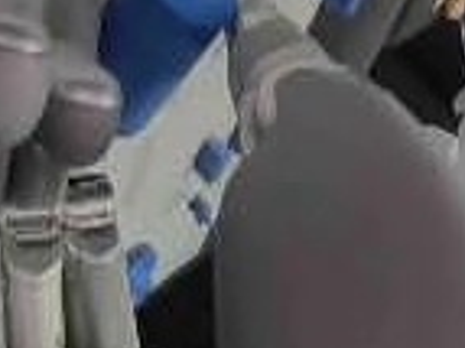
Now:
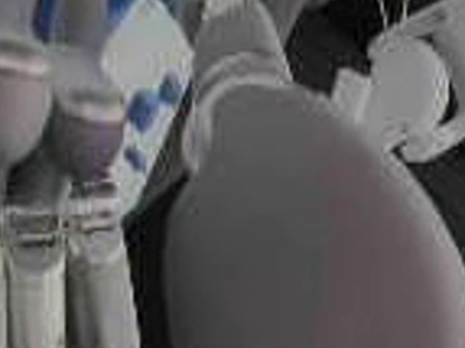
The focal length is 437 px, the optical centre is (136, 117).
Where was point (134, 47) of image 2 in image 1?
[208, 89]
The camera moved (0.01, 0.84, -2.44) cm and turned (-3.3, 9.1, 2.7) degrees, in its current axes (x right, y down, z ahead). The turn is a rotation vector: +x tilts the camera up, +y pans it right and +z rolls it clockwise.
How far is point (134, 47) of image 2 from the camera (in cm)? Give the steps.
Same point in image 1: (208, 89)
Lens distortion: too large to triangulate
Estimated depth ≈ 27.9 cm
